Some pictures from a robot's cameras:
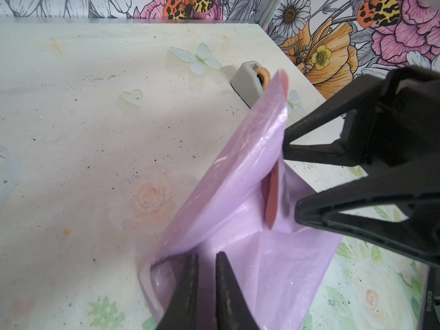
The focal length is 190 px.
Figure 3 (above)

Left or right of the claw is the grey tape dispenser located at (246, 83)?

right

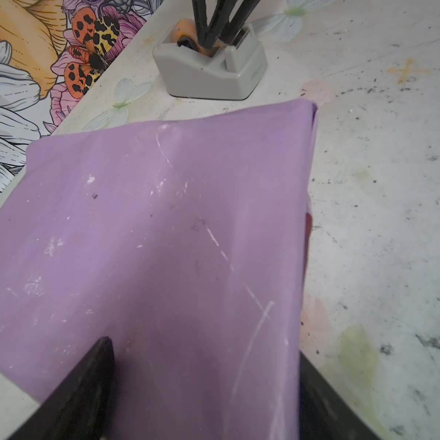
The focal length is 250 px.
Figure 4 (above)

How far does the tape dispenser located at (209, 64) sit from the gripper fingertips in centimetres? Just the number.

24.1

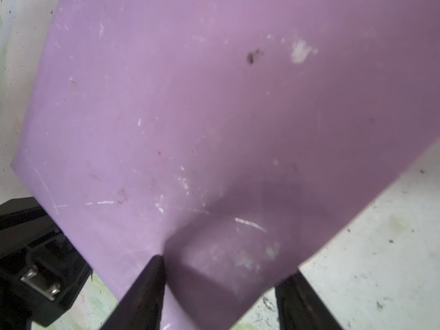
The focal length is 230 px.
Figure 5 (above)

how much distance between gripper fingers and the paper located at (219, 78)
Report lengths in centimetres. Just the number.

7.1

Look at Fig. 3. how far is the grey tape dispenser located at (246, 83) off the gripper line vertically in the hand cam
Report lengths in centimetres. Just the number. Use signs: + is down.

-4.7

